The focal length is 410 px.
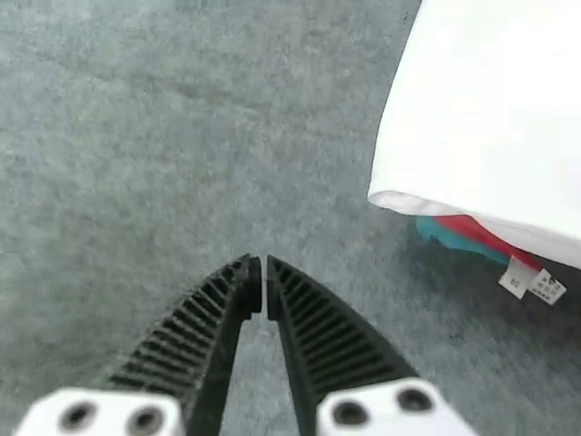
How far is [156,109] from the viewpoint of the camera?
24.6 cm

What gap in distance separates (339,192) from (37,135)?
0.179 metres

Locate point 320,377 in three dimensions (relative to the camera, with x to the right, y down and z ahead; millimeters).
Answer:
(7, 34, 85)

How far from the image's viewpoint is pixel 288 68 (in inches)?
9.90

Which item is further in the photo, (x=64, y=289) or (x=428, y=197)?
(x=64, y=289)

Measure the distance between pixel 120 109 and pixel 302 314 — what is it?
196mm

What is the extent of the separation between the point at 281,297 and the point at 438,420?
0.049m

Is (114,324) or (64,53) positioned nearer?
(114,324)

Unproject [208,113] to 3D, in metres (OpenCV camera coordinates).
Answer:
(-0.046, -0.059, 0.245)

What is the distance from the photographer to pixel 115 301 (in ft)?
0.737

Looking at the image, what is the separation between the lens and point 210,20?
0.846 feet

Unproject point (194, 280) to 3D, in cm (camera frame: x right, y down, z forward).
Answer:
(-5.0, 3.7, 22.6)

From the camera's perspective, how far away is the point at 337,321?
0.331 ft

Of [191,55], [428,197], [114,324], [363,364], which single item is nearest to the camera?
[363,364]

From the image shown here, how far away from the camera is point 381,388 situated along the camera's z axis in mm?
79

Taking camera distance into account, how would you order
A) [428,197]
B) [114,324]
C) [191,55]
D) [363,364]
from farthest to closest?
[191,55] > [114,324] > [428,197] > [363,364]

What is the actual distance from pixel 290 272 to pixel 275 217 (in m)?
0.113

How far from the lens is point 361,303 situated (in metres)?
0.223

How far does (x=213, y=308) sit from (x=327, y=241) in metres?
0.131

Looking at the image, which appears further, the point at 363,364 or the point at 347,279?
the point at 347,279

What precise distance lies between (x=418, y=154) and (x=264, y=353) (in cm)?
12.8

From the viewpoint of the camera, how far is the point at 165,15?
25.8cm

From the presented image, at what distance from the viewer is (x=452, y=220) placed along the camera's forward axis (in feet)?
0.656
